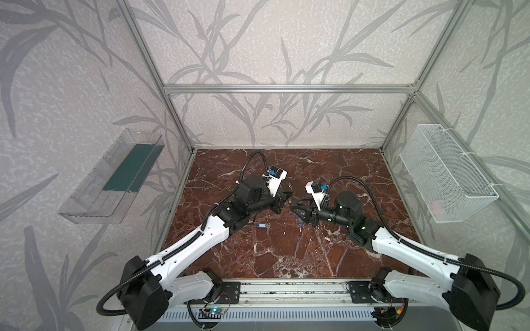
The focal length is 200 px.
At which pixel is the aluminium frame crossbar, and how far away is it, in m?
(400, 89), 0.973 m
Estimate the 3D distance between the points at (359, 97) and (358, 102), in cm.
2.9
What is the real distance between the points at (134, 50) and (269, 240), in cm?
94.8
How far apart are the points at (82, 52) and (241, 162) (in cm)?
75.3
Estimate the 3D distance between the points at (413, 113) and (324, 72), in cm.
51.2
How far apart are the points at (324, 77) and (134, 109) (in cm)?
82.7
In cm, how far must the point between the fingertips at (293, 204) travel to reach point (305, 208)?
7.5
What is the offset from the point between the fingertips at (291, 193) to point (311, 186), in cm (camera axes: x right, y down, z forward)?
5.6, -3.5, -9.7
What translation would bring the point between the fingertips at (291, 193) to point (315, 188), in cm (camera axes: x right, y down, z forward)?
6.9, -3.1, -10.6
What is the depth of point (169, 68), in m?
0.91
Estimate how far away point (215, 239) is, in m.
0.51
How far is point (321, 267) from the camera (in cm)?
81.1
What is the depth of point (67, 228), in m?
0.55
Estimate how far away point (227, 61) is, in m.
0.90
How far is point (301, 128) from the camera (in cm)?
119.0
